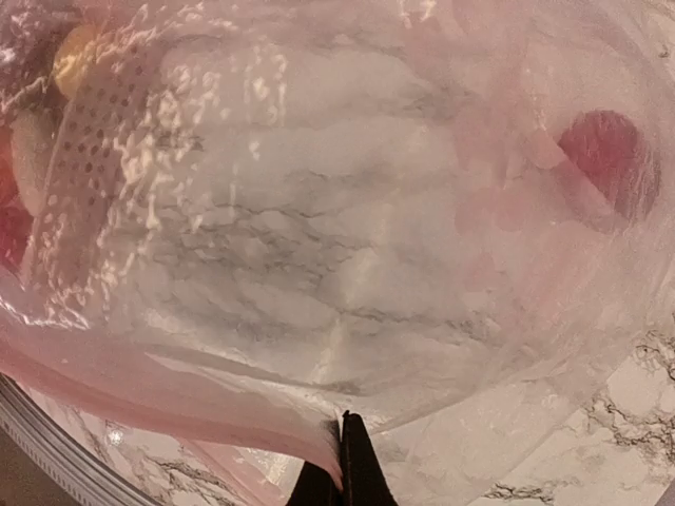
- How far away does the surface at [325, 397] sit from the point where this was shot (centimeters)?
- Somewhere near 26.5 cm.
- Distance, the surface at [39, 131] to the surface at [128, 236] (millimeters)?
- The distance is about 148 mm.
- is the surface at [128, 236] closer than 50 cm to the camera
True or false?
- true
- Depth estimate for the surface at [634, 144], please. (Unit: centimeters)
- Approximately 20.3 cm.
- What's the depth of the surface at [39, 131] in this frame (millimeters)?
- It's 263 mm away.
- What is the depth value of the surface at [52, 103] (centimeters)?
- It's about 26.3 cm away.
